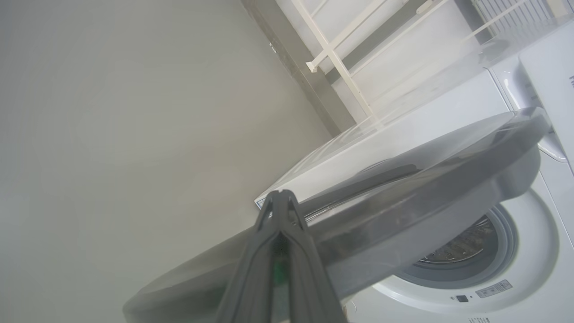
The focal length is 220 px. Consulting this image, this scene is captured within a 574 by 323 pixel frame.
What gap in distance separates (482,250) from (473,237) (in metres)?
0.037

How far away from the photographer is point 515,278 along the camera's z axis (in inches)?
18.60

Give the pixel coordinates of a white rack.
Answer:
(332,54)

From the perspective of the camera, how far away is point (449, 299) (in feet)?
1.873

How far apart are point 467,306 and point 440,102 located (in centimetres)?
56.5

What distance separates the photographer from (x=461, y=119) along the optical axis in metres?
0.387

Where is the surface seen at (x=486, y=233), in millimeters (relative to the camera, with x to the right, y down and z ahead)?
(450, 139, 478)

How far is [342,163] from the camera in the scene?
528 mm

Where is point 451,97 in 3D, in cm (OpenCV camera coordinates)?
(29.1, -13.4, 37.8)

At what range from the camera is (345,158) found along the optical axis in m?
0.521

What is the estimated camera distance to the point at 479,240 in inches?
19.48

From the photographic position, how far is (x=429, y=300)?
0.608m

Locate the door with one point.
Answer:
[426,179]

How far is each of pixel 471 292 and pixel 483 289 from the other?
2.9cm

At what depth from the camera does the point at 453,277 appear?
53.5 cm

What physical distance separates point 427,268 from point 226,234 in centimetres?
59.5
